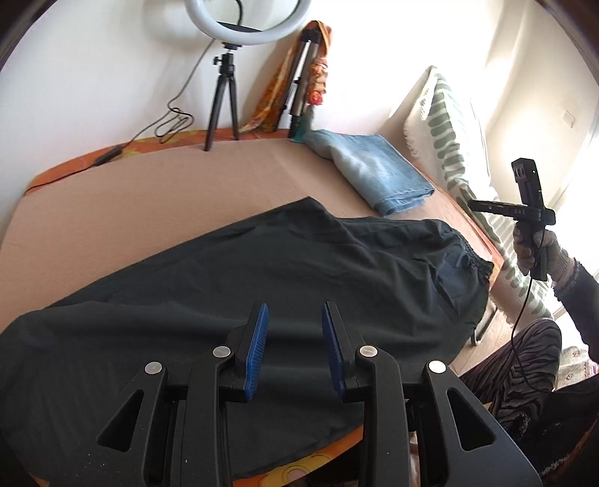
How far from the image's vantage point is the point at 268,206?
1.080 ft

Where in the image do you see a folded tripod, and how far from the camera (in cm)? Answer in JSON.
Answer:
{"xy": [303, 82], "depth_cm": 42.8}

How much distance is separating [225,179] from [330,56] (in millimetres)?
447

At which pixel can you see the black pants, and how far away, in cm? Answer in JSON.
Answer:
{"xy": [261, 284], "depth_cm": 23.4}

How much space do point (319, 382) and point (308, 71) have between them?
0.565 metres

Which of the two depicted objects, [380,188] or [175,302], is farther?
[380,188]

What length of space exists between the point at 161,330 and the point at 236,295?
0.083 metres

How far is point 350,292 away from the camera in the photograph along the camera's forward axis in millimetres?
252

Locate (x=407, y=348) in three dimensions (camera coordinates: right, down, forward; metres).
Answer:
(0.124, 0.110, 0.216)

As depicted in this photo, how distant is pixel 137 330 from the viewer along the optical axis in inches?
6.63

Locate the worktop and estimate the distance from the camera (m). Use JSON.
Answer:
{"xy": [131, 202], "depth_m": 0.276}

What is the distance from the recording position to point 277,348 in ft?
0.641

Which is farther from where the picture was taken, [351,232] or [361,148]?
[361,148]

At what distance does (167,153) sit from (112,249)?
246mm

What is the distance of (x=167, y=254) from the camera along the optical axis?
227 mm

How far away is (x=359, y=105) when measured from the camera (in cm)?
60.7

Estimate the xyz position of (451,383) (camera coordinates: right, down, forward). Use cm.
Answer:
(4.6, 3.9, 4.7)

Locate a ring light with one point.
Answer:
(246, 22)

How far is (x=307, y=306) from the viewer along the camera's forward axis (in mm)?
229

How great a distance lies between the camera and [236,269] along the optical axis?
0.780 ft

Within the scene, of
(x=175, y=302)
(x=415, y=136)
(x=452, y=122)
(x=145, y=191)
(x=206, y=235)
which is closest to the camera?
(x=175, y=302)
